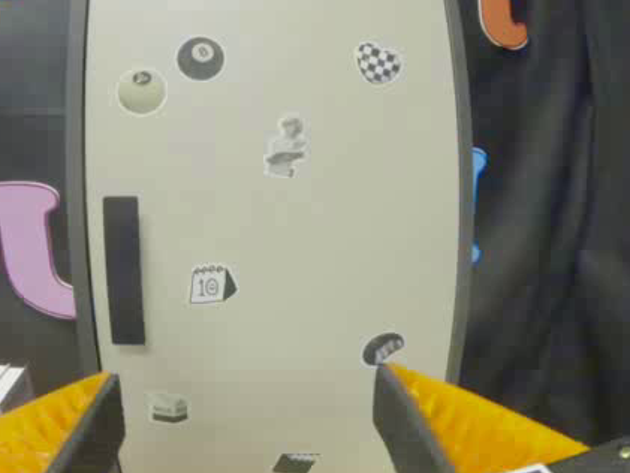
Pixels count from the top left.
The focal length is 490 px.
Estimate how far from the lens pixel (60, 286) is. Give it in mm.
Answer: 863
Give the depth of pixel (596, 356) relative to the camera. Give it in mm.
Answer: 1059
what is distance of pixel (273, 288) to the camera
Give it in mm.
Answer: 434
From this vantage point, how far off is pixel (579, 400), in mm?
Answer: 1092
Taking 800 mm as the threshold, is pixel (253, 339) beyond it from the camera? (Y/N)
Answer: N
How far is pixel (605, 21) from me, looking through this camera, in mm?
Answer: 960
